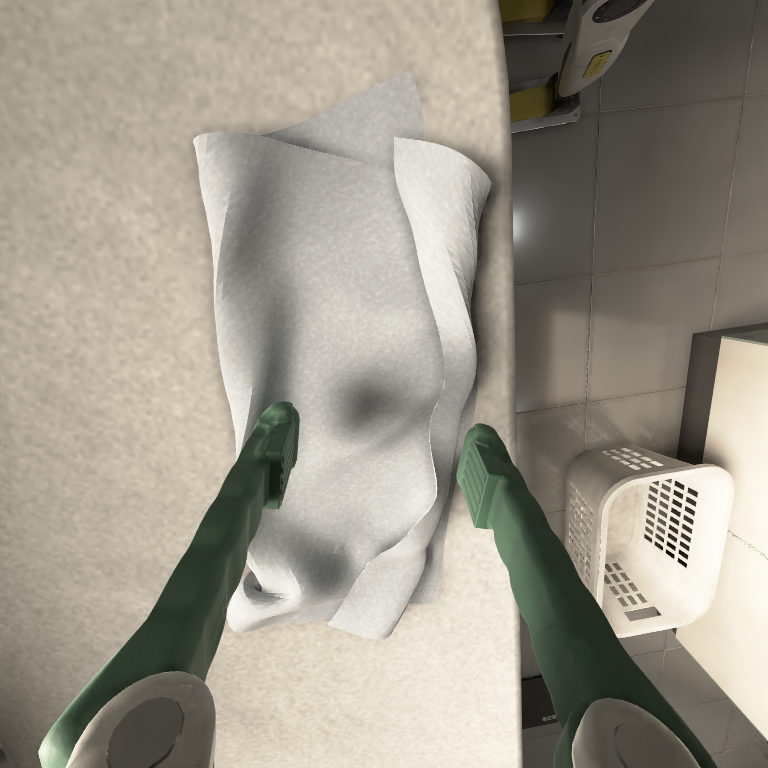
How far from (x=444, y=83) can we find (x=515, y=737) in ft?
1.488

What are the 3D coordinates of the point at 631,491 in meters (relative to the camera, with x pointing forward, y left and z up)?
(1.330, -0.894, -0.389)

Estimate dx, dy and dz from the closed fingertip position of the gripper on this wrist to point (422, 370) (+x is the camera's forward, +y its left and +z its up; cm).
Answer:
(2.4, -2.2, 3.7)

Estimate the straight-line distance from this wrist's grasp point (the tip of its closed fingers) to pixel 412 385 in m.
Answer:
0.041

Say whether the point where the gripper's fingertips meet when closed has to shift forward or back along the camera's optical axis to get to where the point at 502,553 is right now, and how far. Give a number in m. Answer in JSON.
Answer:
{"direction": "back", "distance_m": 0.049}

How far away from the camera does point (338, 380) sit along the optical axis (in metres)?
0.198

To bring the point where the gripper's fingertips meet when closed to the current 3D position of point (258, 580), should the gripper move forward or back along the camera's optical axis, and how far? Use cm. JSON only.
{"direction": "forward", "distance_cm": 3.9}

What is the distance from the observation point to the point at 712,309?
1.158 meters

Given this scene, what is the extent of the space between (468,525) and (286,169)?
0.725 ft

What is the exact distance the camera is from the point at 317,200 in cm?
16.9

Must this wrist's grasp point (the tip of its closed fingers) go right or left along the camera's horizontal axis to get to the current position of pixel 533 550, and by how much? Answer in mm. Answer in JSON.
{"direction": "right", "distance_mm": 44}

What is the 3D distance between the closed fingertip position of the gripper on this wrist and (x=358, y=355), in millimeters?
51

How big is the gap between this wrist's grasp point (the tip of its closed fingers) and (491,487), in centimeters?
5.6

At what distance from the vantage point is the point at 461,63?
0.535 feet

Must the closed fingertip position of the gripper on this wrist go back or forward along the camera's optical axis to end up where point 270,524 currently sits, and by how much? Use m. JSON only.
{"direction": "forward", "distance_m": 0.038}

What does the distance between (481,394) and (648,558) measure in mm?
1571

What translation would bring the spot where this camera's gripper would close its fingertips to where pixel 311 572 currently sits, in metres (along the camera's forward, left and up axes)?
(0.031, 0.039, -0.076)

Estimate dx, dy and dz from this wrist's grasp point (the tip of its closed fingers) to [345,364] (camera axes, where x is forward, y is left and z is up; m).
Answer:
(0.022, 0.019, 0.040)

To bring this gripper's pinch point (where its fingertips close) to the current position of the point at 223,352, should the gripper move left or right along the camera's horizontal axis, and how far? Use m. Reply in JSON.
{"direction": "left", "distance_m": 0.074}

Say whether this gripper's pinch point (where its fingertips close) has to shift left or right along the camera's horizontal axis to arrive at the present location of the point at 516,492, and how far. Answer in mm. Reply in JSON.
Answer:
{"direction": "right", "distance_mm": 49}
